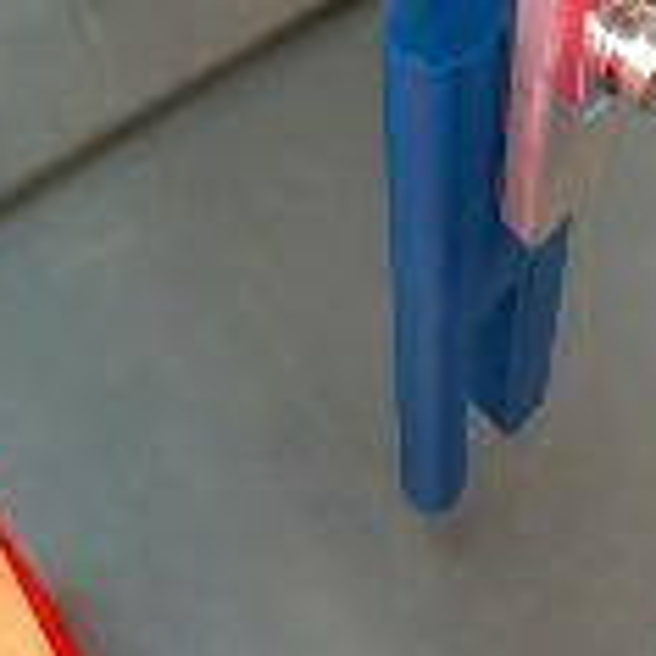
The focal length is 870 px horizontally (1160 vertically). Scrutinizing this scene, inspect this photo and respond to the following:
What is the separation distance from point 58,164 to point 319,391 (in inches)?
4.23

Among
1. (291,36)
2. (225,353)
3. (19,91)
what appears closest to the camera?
(225,353)

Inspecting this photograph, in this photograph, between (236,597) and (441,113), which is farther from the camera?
(236,597)

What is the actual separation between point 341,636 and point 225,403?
6.3cm

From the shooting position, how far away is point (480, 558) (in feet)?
0.706

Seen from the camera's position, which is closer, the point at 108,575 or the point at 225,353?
the point at 108,575

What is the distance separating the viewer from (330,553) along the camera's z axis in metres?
0.222

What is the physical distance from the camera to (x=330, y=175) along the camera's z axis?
0.283 m

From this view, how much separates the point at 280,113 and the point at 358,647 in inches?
5.72

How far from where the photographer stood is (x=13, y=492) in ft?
0.800

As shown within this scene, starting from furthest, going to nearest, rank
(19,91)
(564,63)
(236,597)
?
(19,91) → (236,597) → (564,63)

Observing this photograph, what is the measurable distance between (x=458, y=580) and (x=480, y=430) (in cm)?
3.3

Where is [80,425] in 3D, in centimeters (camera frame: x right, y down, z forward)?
(-6.7, 2.0, 25.1)

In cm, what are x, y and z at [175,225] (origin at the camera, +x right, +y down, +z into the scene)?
(-4.7, -2.4, 28.2)

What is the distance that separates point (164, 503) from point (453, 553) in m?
0.076

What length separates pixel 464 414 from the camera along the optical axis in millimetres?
184

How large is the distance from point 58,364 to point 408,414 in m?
0.121

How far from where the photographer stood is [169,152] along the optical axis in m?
0.297

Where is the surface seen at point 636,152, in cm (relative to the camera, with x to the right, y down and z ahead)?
(10.0, -4.3, 27.1)

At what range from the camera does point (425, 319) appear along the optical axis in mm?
157

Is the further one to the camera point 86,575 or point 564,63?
point 86,575

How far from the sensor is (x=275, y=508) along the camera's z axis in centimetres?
23.1

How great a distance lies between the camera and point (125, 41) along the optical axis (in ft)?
0.958
